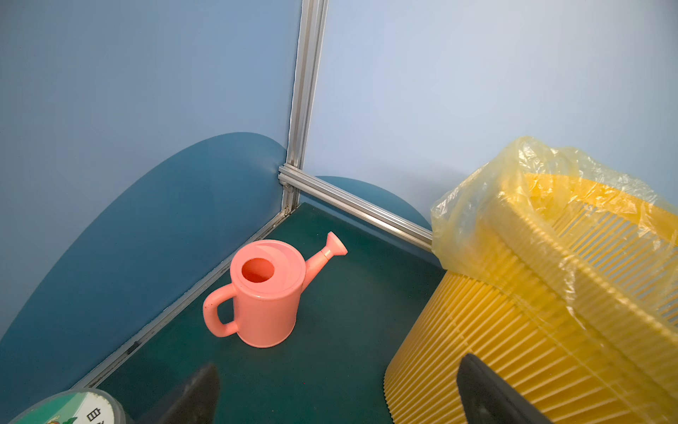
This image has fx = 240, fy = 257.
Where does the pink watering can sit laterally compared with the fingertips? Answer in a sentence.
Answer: The horizontal offset in the image from the tool tip to the pink watering can is 3.1 inches left.
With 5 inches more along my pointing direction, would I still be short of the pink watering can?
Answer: yes
